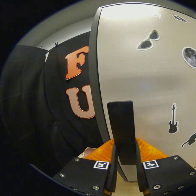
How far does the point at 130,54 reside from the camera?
0.12 metres

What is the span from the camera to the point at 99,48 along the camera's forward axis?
5.33 inches

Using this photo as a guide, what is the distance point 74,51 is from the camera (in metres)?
0.77

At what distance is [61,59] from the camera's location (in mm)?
823

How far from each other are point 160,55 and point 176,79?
0.05 metres

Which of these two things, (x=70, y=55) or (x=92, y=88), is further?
(x=70, y=55)

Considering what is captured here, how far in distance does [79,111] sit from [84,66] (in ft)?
1.38

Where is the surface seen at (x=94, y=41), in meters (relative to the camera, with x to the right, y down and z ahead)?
(-0.018, -0.121, 0.139)

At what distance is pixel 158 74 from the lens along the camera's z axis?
0.11 metres

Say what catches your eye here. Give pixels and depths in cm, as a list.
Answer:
- shoe cabinet door (157, 82): 10.9 cm

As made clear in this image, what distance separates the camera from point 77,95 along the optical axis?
0.72 metres

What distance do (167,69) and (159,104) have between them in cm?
6.7

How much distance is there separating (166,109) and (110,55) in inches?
5.33

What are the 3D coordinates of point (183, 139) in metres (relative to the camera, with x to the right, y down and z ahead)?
(0.159, 0.098, 0.094)

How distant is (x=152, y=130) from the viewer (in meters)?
0.12

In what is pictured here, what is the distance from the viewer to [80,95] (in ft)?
2.34

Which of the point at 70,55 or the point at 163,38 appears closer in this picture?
the point at 163,38
